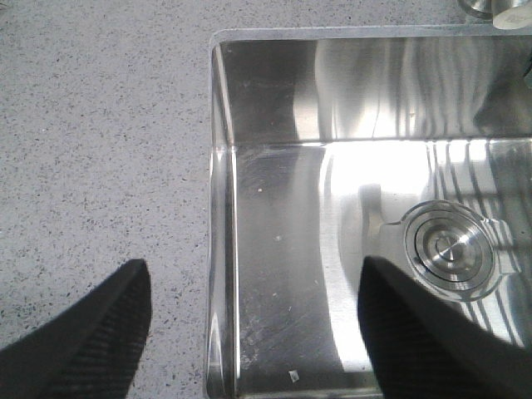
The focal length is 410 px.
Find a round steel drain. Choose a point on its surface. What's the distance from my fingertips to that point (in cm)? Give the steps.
Where the fingertips would meet: pixel (258, 284), depth ≈ 12.0 cm
Round steel drain: pixel (450, 251), depth ≈ 53.4 cm
Ahead = object depth - fingertip depth = 53.4 - 12.0 = 41.4 cm
Right of the fingertips ≈ 24.8 cm
Down from the fingertips ≈ 5.9 cm
Straight-line distance = sqrt(ahead^2 + right^2 + down^2) = sqrt(41.4^2 + 24.8^2 + 5.9^2) = 48.6 cm
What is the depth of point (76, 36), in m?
0.415
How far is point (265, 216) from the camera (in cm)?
53.1
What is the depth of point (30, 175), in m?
0.338
